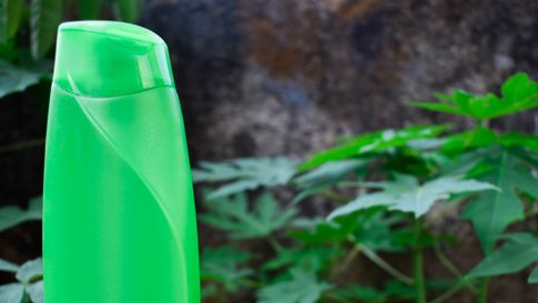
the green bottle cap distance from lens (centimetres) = 46.3
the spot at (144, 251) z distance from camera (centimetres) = 47.0
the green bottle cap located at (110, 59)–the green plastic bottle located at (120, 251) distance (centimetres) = 9.0
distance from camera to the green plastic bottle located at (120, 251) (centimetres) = 46.8
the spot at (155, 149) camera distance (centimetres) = 47.0
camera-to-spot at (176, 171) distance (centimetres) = 47.6
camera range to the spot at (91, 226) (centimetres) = 46.8
